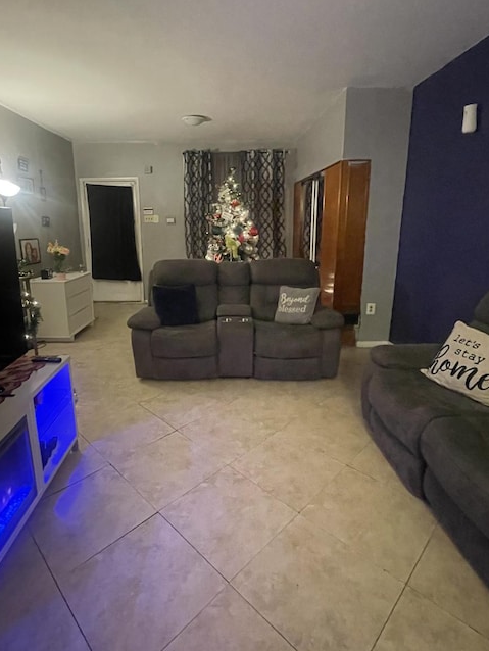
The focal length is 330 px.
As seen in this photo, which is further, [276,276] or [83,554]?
[276,276]

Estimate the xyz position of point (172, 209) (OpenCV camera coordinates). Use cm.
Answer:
(-115, -182, 491)

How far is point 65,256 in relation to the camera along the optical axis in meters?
3.84

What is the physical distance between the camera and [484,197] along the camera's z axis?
7.69 feet

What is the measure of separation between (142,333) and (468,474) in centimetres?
219

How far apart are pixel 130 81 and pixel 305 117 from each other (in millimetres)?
2074

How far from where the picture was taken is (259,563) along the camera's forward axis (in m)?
1.40

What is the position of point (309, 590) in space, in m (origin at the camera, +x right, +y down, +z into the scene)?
(0.22, 0.95, 1.33)

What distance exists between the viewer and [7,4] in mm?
1515

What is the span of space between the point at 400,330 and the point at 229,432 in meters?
2.12

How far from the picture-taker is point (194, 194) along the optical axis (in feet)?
15.9

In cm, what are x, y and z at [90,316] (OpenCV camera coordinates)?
(-198, -13, 406)

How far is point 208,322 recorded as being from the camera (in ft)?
9.79

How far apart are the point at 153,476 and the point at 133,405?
0.74m

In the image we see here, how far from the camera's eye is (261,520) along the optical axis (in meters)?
1.59

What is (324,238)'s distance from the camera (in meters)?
3.60

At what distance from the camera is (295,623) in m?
1.22

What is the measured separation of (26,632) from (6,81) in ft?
11.7

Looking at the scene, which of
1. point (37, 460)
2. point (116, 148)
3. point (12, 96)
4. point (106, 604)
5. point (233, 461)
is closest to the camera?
point (106, 604)

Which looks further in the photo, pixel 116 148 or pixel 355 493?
pixel 116 148

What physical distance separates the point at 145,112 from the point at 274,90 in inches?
56.6

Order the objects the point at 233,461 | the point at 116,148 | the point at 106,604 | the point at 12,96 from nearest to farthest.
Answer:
the point at 106,604 → the point at 233,461 → the point at 12,96 → the point at 116,148
